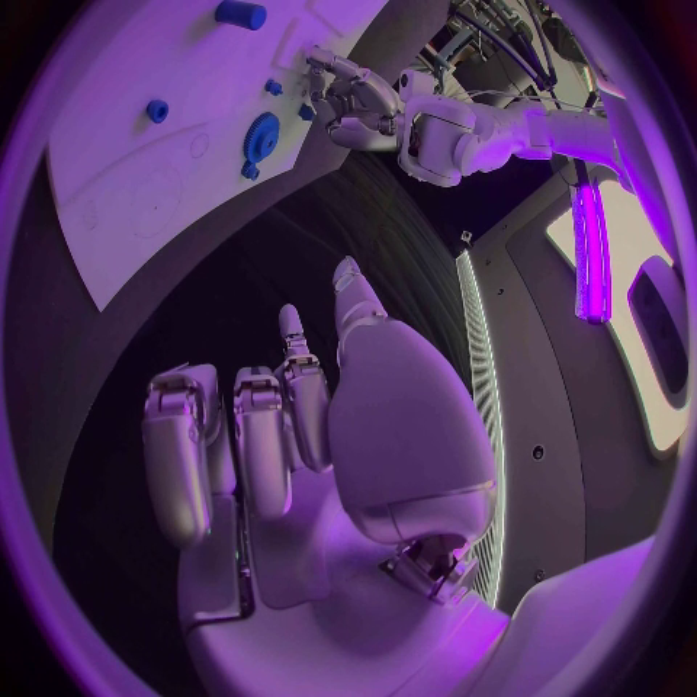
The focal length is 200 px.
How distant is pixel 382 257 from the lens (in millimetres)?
1162

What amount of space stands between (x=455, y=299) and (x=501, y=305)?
0.51 m

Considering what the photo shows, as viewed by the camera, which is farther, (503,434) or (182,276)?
(503,434)

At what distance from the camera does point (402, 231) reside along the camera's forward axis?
1557 millimetres

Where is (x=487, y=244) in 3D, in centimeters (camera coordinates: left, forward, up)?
(-203.1, 217.2, 116.6)

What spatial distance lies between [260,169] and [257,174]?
4.4 cm

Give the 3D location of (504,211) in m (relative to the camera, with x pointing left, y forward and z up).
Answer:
(-2.329, 1.985, 1.578)

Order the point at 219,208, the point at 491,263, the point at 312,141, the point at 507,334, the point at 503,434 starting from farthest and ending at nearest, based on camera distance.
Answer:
1. the point at 491,263
2. the point at 507,334
3. the point at 503,434
4. the point at 312,141
5. the point at 219,208

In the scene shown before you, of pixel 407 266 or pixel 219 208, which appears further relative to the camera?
pixel 407 266

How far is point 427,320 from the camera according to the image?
1.29 metres

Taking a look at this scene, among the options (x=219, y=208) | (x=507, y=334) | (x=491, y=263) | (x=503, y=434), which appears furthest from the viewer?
(x=491, y=263)

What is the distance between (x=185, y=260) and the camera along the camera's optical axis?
0.23 metres

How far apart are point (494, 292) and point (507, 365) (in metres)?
0.81

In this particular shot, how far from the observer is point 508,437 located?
107.5cm

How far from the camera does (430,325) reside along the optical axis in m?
1.30

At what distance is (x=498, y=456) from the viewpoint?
106.3cm

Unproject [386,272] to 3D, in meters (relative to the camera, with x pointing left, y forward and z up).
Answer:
(-0.268, 1.139, 0.369)

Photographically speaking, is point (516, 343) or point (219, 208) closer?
point (219, 208)

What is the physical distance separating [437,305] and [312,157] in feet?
4.63

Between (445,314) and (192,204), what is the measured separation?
5.753 ft

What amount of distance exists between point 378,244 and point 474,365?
124.7cm

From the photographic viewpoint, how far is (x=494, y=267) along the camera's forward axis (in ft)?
6.24

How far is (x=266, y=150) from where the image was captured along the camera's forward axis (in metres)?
0.20
